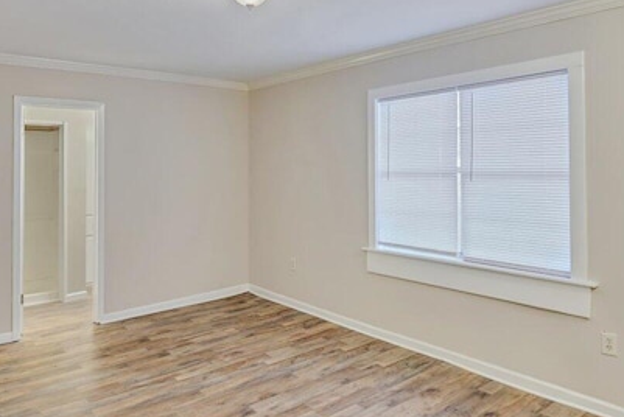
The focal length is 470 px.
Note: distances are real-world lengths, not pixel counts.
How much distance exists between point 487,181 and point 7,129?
3.98 meters

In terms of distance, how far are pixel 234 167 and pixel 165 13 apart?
2.70 meters

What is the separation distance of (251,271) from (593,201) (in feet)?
12.7

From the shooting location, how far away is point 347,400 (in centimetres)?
312

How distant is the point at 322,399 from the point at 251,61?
9.57 feet

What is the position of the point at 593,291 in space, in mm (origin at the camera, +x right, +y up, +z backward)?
(1688, -491, -2846)

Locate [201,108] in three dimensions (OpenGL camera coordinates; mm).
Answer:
(-1219, 1122, -5221)

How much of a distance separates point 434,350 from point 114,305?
10.1 ft

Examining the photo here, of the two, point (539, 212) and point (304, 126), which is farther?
point (304, 126)

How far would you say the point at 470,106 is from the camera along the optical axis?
11.2ft

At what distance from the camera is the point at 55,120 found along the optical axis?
17.7 ft

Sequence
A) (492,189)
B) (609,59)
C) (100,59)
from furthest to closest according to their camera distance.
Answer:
(100,59), (492,189), (609,59)

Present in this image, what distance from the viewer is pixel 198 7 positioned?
2.85 m

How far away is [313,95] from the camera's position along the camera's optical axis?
4702 mm

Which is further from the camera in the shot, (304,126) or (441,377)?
(304,126)

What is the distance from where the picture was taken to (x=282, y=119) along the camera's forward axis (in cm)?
509

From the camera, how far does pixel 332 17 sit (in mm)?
3056

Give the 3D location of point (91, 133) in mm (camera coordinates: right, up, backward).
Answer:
(-2650, 921, -5717)

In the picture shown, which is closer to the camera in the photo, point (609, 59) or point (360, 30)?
point (609, 59)

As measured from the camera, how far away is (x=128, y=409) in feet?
10.0

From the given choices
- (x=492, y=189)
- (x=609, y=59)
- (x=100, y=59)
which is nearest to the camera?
(x=609, y=59)

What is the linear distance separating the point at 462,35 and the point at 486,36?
173 mm

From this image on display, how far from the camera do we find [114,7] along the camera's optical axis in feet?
9.37
